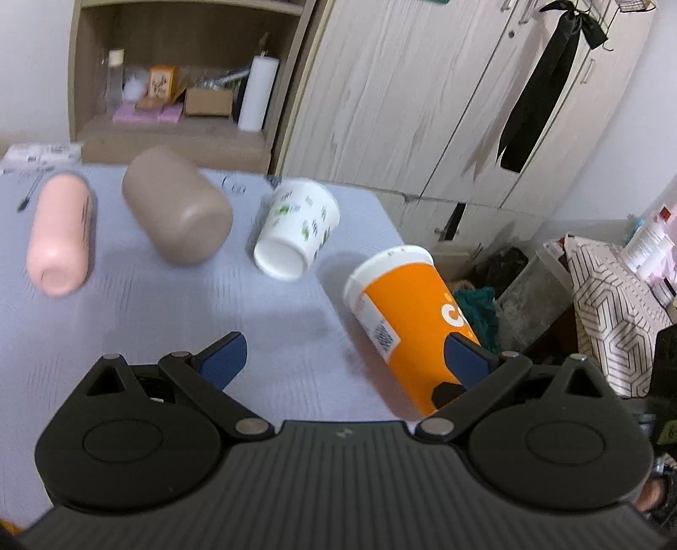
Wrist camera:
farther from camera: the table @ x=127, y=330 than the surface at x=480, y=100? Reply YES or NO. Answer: NO
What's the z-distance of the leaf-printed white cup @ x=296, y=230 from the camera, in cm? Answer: Roughly 27.1 centimetres from the viewpoint.
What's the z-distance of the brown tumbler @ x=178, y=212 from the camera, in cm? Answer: Approximately 22.3 centimetres.
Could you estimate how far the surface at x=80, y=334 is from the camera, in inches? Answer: Maybe 7.0 inches.
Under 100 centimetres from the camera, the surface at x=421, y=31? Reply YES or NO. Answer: YES
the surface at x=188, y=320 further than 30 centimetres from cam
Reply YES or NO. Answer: NO
